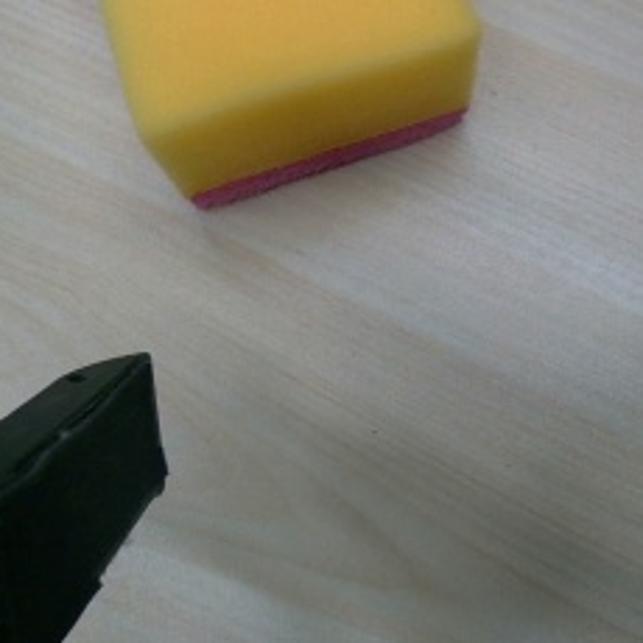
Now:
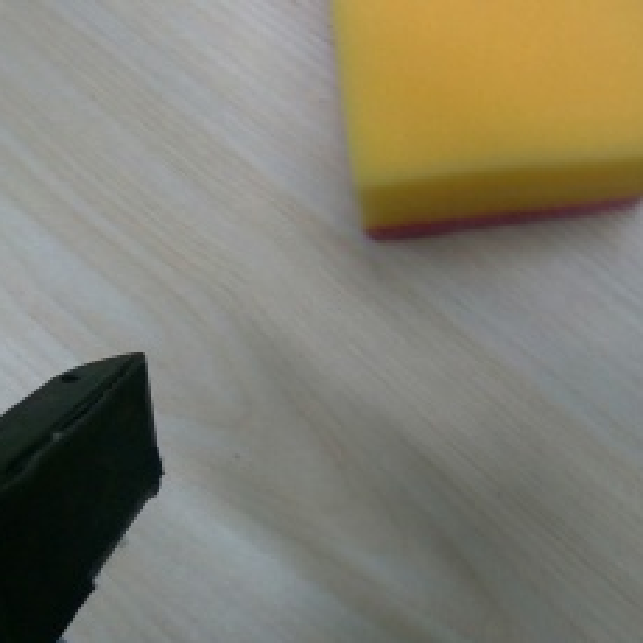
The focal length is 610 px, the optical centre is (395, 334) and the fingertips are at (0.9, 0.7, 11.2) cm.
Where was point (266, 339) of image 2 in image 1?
[112, 328]
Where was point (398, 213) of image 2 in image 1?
[210, 170]
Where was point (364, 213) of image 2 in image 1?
[175, 175]
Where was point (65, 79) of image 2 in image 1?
out of view
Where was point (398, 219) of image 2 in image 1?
[214, 177]
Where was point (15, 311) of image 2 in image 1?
out of view
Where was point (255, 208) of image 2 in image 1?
[82, 205]
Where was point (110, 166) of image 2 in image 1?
out of view
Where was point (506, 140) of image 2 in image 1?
[282, 64]
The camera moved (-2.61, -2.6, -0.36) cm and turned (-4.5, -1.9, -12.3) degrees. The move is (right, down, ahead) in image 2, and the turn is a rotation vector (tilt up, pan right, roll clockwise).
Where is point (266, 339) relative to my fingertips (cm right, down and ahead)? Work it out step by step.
In image 1: (112, 328)
Lens distortion: small
Without the rotation = (112, 328) rotated by (4.5, 1.9, 12.3) degrees = (147, 223)
Parallax in x = 147 - 266 = -119 px
Pixels from centre = 147 - 395 = -248 px
Depth = (focal length · move right - pixels from centre · move ahead) / parallax = (610 · (-2.61) - (-248) · (-0.36)) / (-119) = (-1592.1 - 89.28) / (-119) = -1681.38 / (-119) = 14.1 cm
Right of the camera = (x - centre x) · depth / focal length = (266 - 395) · 14.1 / 610 = -3.0 cm
Down from the camera = (y - centre y) · depth / focal length = (339 - 334) · 14.1 / 610 = 0.1 cm
Offset = (right, down, depth) - fingertips = (-3.0, 0.1, 14.1) - (0.9, 0.7, 11.2) = (-3.9, -0.6, 2.9) cm
Would the fingertips close on that exact spot? no
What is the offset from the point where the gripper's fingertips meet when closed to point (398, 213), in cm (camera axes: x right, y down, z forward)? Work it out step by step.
In image 1: (210, 170)
Lens distortion: small
Without the rotation = (210, 170) rotated by (4.5, 1.9, 12.3) degrees = (272, 85)
Parallax in y = 85 - 213 = -128 px
Pixels from centre = 85 - 334 = -249 px
Depth = (focal length · move down - pixels from centre · move ahead) / parallax = (610 · (-2.6) - (-249) · (-0.36)) / (-128) = (-1586 - 89.64) / (-128) = -1675.64 / (-128) = 13.1 cm
Right of the camera = (x - centre x) · depth / focal length = (398 - 395) · 13.1 / 610 = 0.1 cm
Down from the camera = (y - centre y) · depth / focal length = (213 - 334) · 13.1 / 610 = -2.6 cm
Offset = (right, down, depth) - fingertips = (0.1, -2.6, 13.1) - (0.9, 0.7, 11.2) = (-0.8, -3.3, 1.9) cm
Would the fingertips close on that exact spot? no
